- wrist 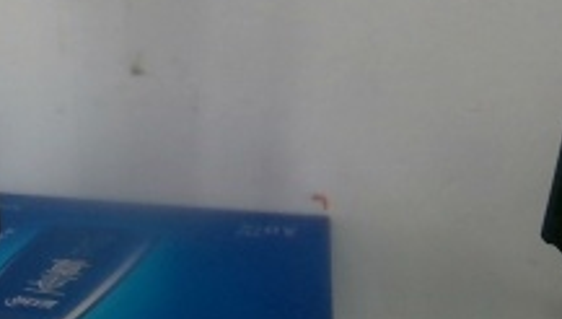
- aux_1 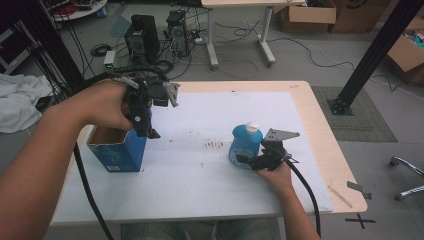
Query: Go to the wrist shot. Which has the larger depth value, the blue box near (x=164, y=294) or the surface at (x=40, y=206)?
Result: surface at (x=40, y=206)
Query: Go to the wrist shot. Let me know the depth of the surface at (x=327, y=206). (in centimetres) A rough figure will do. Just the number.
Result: 35
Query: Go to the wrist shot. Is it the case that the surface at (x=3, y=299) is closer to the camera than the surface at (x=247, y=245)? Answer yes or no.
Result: Yes.
